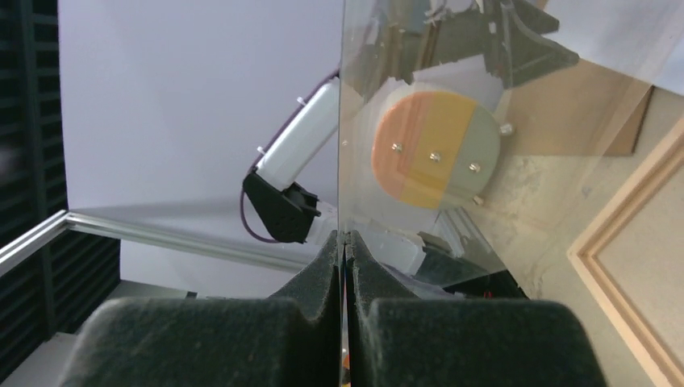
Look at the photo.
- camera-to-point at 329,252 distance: 11 centimeters
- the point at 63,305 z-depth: 322 centimeters
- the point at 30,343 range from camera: 293 centimeters
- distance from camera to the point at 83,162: 84 centimeters
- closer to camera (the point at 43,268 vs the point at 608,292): the point at 608,292
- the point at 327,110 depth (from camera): 48 centimeters
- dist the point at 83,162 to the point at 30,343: 321 centimeters
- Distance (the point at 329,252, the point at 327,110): 40 centimeters
